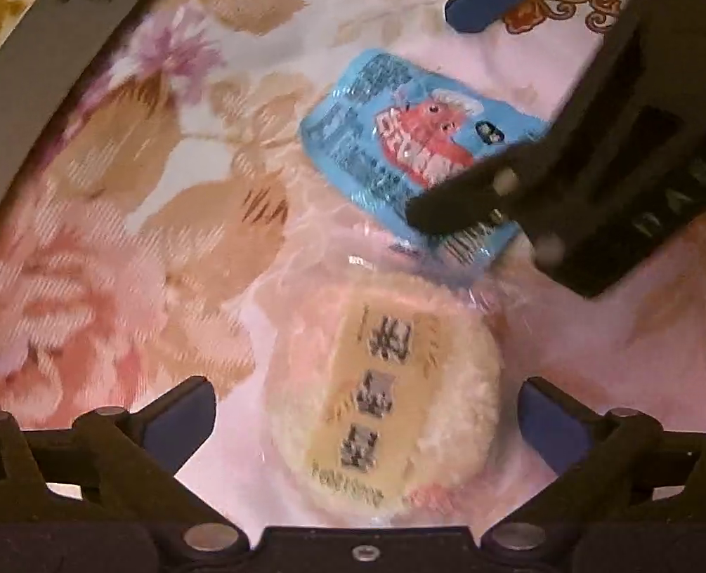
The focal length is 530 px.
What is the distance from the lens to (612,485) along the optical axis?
0.229 feet

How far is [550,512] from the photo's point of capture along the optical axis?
64 millimetres

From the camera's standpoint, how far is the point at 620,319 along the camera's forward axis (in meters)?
0.142

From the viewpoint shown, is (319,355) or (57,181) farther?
(57,181)

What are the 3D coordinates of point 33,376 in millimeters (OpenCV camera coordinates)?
(-140, 41, 198)

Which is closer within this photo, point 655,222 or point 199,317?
point 655,222

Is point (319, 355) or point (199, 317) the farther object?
point (199, 317)

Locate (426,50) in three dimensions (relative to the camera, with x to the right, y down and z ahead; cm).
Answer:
(2.9, -9.4, 19.4)

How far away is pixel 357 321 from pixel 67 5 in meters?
0.151

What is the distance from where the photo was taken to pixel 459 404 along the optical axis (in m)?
0.137

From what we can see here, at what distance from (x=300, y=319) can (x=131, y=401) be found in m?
0.095

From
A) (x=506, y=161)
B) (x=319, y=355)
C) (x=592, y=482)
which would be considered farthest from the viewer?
(x=319, y=355)

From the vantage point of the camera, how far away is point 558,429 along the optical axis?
11.3 cm

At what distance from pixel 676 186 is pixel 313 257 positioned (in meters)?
0.130

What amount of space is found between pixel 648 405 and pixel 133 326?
0.613ft

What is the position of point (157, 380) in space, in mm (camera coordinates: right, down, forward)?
(-77, 38, 196)

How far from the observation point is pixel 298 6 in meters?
0.195

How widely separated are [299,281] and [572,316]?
9.4 centimetres

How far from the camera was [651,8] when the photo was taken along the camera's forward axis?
88 mm

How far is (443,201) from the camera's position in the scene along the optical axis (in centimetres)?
14.8

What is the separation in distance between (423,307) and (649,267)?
71 millimetres

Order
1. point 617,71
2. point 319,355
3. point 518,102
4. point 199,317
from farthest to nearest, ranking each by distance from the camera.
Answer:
point 199,317 > point 518,102 > point 319,355 > point 617,71

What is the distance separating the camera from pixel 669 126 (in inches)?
3.17
